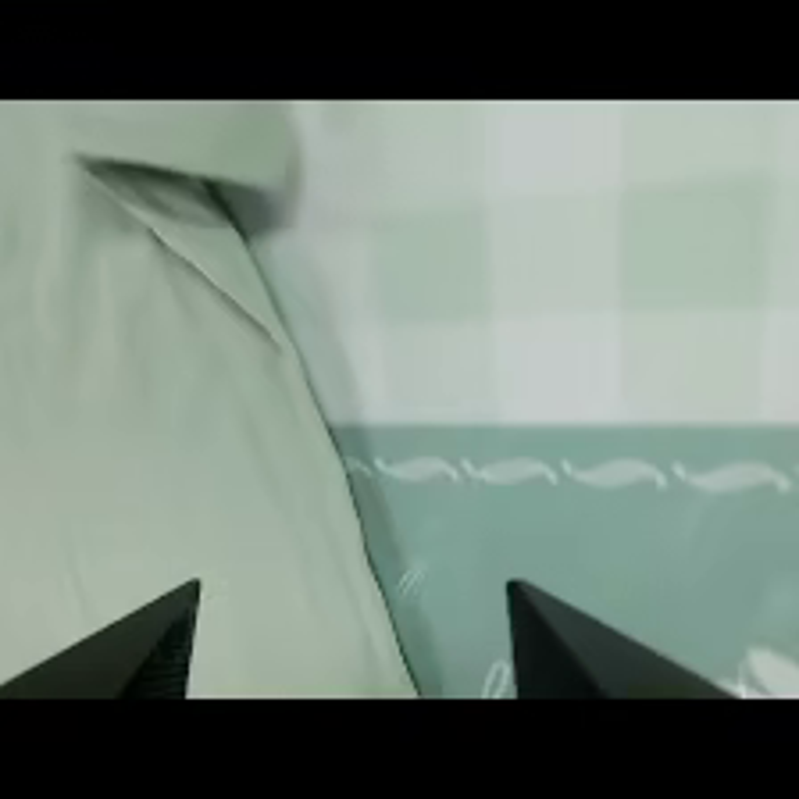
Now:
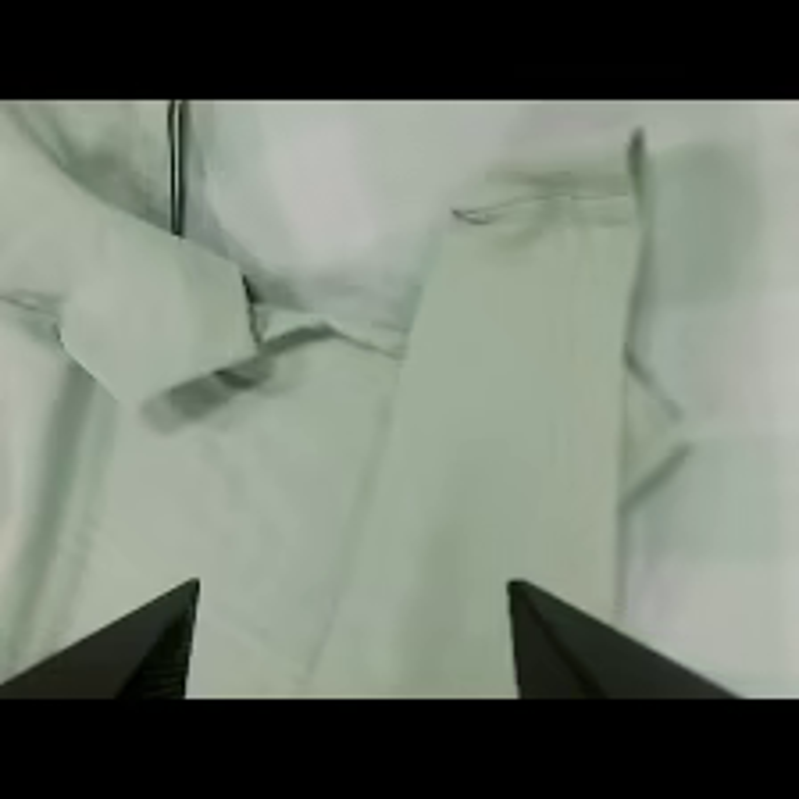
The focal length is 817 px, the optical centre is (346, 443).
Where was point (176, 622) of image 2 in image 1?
on the gripper
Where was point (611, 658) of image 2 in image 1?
on the gripper
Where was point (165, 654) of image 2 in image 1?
on the gripper
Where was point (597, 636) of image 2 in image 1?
on the gripper
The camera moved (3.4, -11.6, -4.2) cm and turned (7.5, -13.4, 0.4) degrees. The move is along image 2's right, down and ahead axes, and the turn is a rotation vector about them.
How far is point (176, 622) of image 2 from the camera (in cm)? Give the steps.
Same point in image 1: it moves with the camera, so can't triangulate
Depth ≈ 17.2 cm
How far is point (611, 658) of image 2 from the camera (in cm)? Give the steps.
Same point in image 1: it moves with the camera, so can't triangulate
Depth ≈ 14.8 cm
